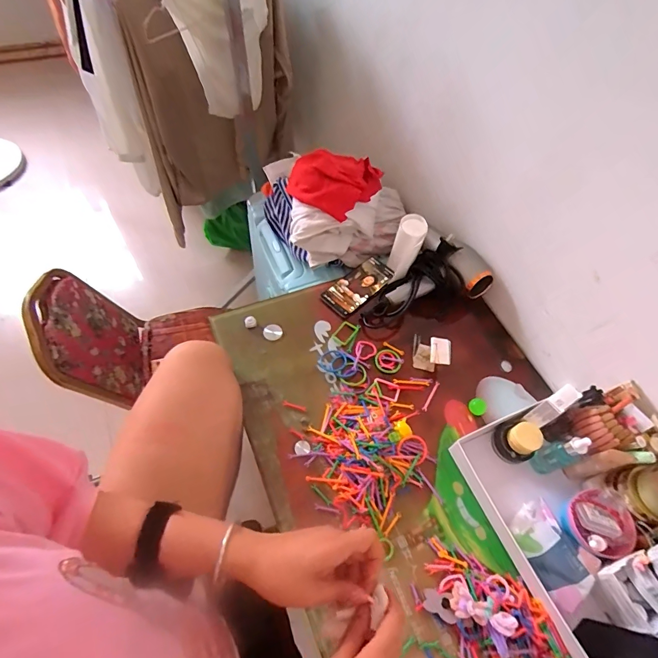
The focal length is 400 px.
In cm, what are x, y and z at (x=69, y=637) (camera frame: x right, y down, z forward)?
(-12.9, 15.3, 19.8)

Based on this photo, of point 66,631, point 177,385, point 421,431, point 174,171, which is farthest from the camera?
point 174,171

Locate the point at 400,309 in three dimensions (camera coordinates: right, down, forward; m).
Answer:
(0.135, -0.036, 0.751)

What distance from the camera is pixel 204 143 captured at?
1.060m

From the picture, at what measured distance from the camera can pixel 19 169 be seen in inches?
64.30

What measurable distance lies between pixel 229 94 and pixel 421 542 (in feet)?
3.222

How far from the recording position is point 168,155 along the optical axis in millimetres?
1057

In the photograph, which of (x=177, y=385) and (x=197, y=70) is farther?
(x=197, y=70)

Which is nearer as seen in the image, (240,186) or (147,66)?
(147,66)

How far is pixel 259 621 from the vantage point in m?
0.740

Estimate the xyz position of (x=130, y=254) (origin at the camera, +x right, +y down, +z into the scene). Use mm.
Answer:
(-869, -325, 1746)

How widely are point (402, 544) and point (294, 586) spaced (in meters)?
0.279

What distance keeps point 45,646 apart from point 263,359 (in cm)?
52.9

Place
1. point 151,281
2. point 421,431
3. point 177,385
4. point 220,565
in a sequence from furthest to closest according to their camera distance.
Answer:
1. point 151,281
2. point 421,431
3. point 177,385
4. point 220,565

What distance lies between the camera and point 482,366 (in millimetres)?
730

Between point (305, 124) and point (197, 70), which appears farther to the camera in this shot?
point (305, 124)

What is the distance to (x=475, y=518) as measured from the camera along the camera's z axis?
600 mm

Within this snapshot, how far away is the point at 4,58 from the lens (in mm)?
1763

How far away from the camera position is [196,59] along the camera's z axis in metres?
0.786

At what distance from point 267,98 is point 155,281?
1050 millimetres

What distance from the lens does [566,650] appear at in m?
0.501

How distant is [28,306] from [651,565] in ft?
3.606
